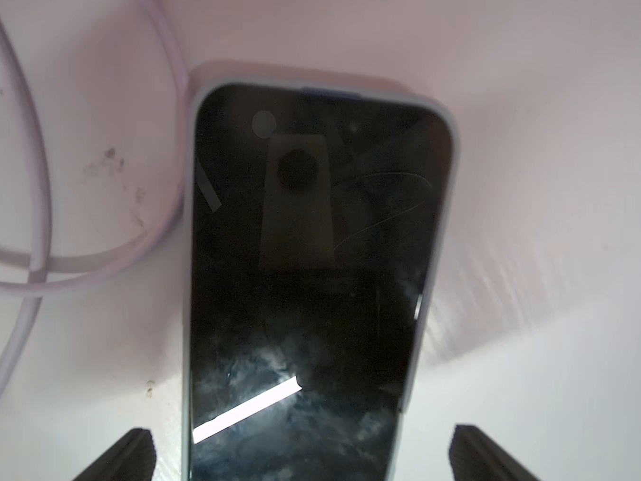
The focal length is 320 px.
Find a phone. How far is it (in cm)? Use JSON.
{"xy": [316, 306], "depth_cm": 9.9}
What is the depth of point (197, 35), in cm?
9.0
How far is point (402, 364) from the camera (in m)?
0.104
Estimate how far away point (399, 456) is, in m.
0.125
